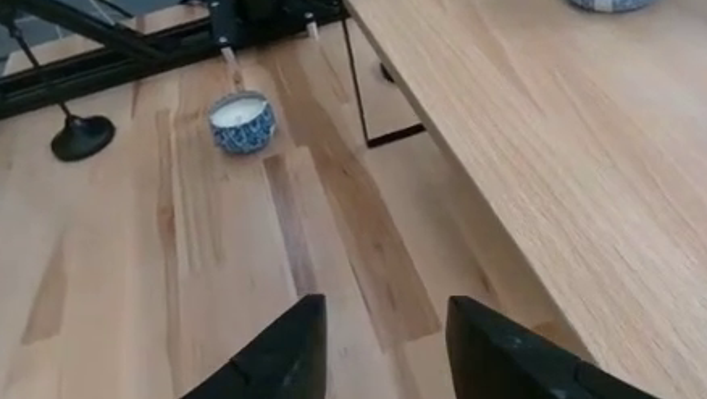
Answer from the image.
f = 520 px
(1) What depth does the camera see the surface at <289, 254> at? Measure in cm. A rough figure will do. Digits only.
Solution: 41
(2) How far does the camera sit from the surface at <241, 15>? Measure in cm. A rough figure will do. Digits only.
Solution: 66
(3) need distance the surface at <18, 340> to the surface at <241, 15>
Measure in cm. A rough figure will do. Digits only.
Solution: 44
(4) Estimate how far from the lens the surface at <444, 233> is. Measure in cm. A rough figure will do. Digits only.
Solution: 40
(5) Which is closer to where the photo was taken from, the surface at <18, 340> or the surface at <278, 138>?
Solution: surface at <18, 340>
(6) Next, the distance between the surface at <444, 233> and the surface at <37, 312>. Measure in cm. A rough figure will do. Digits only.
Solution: 33
